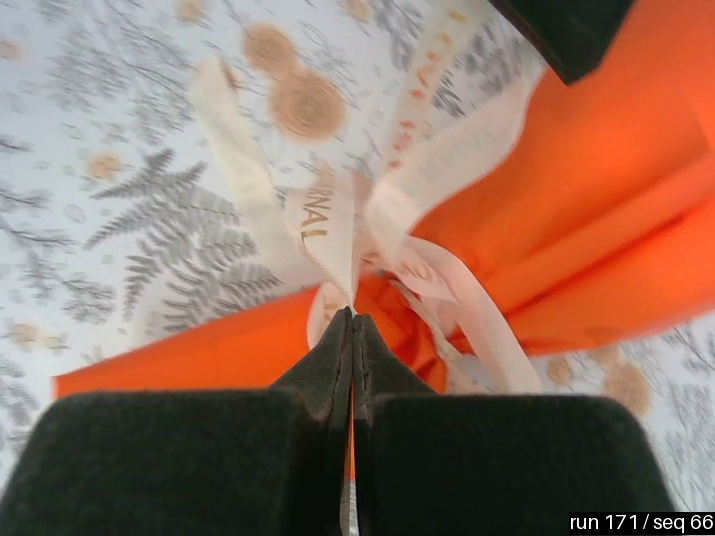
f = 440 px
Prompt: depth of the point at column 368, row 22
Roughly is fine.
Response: 289 mm

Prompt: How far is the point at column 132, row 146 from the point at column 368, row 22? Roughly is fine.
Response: 169 mm

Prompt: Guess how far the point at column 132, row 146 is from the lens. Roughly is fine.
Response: 245 mm

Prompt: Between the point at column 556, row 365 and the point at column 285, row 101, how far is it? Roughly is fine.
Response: 247 mm

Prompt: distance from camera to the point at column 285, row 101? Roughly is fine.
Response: 269 mm

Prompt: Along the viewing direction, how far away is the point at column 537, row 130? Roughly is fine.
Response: 230 mm

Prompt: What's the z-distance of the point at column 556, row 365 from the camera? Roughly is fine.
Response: 295 mm

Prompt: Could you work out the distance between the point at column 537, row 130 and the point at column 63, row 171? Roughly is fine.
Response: 254 mm

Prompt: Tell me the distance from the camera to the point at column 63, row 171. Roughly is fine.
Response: 235 mm

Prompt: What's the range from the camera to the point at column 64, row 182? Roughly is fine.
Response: 234 mm

